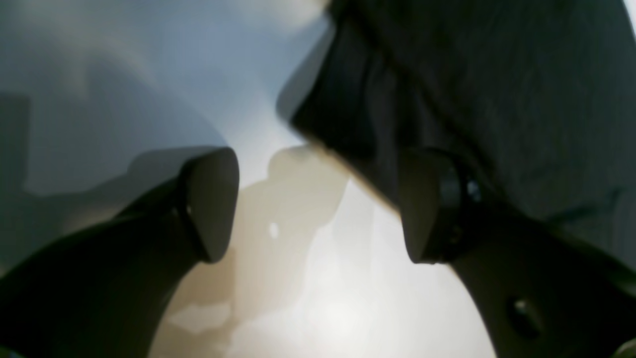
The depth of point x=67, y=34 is 9 cm.
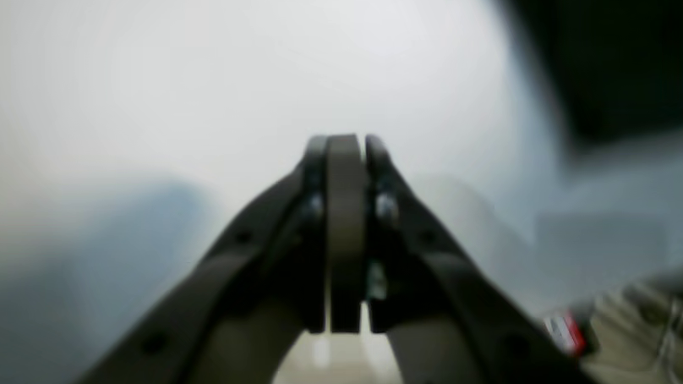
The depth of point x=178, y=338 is 6 cm.
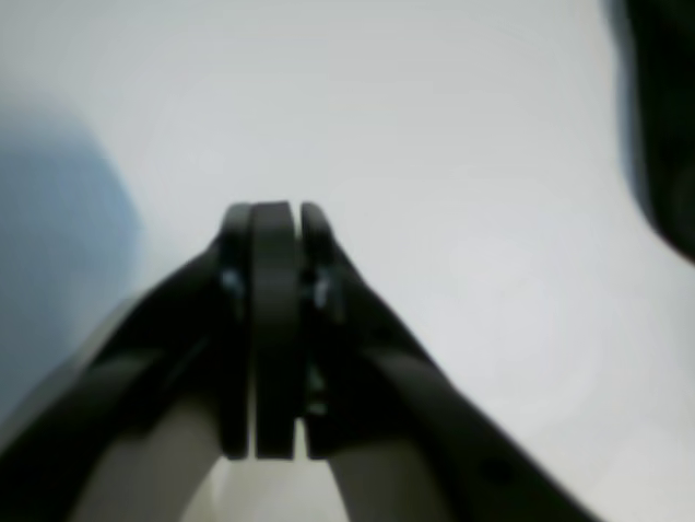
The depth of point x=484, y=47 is 19 cm.
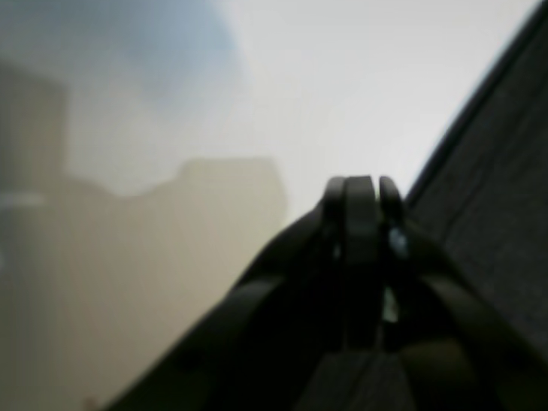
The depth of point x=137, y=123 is 16 cm.
